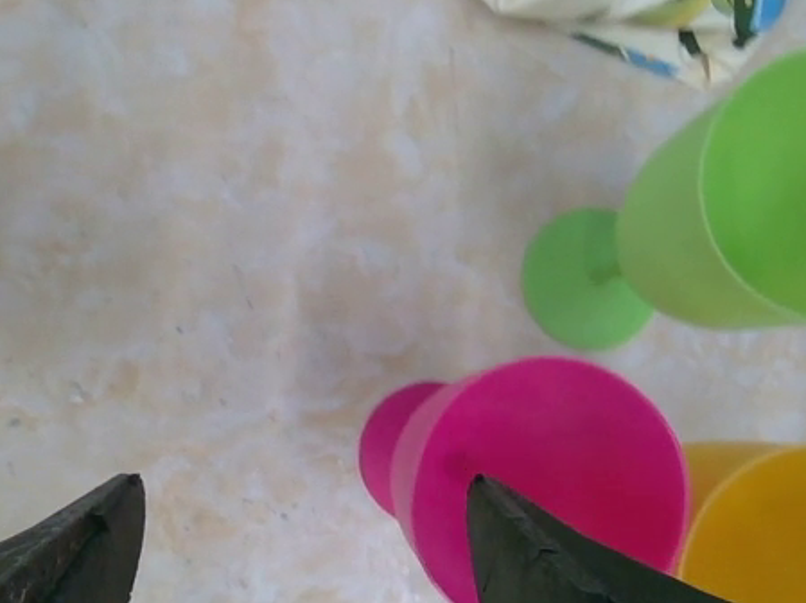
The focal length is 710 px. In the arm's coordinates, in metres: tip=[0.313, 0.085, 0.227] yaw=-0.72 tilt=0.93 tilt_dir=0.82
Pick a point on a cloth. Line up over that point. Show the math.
Cloth: at (684, 17)
Spot straight below the gripper: (291, 453)
Error right in the picture ≈ 0.193 m
Error up in the picture ≈ 0.220 m
Picture right, in the arm's axes = (cos(yaw), sin(yaw)) = (cos(-0.72), sin(-0.72)) = (0.752, -0.659)
Picture up, in the arm's axes = (-sin(yaw), cos(yaw)) = (0.659, 0.752)
Move = error right × picture right + error up × picture up = 0.193 × (0.752, -0.659) + 0.220 × (0.659, 0.752) = (0.290, 0.038) m
Target = tip + move = (0.313, 0.085) + (0.290, 0.038) = (0.603, 0.123) m
Distance to move = √(0.290² + 0.038²) = 0.292 m
Lined up before the move (within 0.02 m)? 0.292 ≥ 0.02, so no
